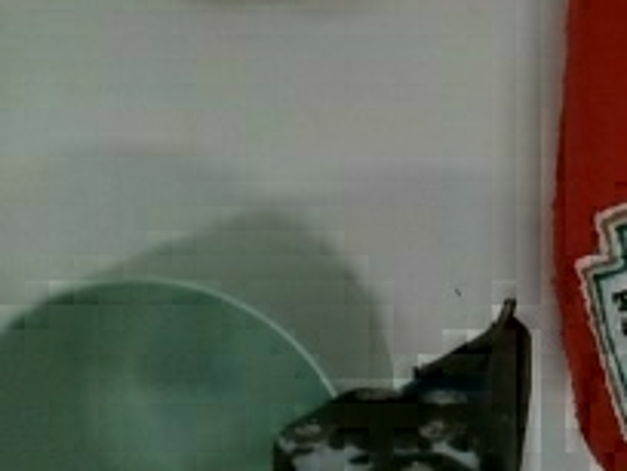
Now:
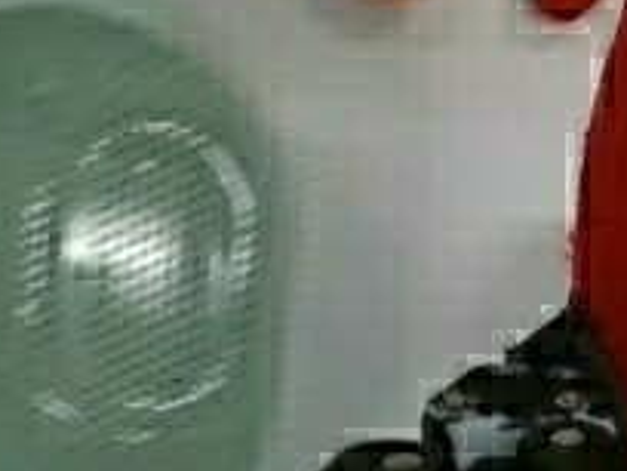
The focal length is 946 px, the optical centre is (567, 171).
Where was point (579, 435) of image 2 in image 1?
on the gripper
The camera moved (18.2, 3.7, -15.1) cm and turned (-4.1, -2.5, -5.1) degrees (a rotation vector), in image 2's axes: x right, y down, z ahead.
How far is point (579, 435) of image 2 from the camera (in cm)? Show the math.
Match in image 1: it moves with the camera, so can't triangulate
Depth by eye: about 11.0 cm
